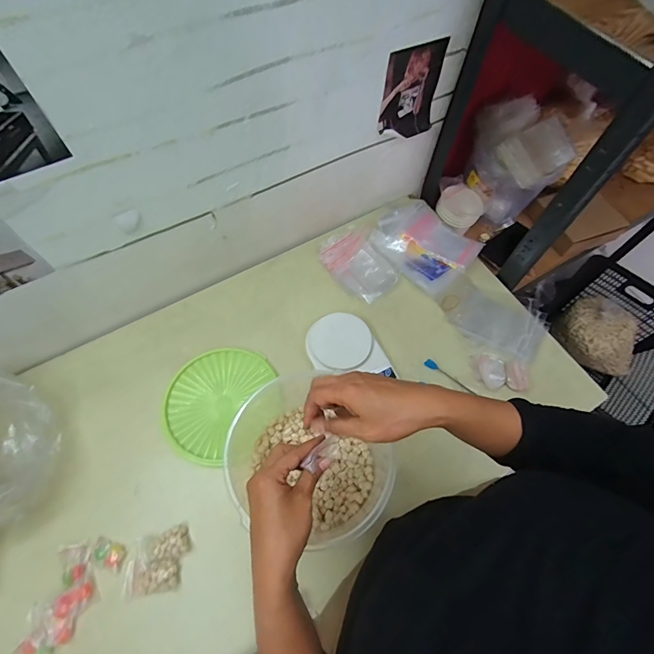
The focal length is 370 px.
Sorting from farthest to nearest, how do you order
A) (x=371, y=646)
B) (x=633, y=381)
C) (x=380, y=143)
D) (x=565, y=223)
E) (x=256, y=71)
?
(x=633, y=381) → (x=380, y=143) → (x=565, y=223) → (x=256, y=71) → (x=371, y=646)

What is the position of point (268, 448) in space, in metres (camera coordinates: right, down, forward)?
(-0.088, 0.185, 0.568)

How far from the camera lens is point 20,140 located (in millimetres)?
417

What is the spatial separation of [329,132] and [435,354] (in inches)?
17.57

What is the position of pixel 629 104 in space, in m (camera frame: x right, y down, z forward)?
(0.389, -0.286, 0.481)

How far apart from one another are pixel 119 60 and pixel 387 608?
59.6 cm

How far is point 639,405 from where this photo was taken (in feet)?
4.754

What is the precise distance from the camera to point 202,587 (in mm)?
570

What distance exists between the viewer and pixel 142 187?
54.2 centimetres

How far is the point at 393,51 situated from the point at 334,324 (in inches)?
17.76

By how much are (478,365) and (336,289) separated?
1.046 feet

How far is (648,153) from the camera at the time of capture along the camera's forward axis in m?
1.033

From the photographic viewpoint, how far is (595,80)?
501 millimetres

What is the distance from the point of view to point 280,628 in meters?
0.322

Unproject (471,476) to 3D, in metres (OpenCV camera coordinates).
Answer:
(0.232, 0.241, 0.602)

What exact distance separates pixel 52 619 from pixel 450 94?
1.069 metres

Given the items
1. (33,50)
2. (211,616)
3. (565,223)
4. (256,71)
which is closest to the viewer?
(33,50)

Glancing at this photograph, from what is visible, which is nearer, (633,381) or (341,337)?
(341,337)

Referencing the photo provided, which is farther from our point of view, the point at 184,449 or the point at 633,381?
the point at 633,381

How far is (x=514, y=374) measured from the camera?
2.284 ft

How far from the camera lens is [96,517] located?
60.5 centimetres

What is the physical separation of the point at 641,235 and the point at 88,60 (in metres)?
1.648
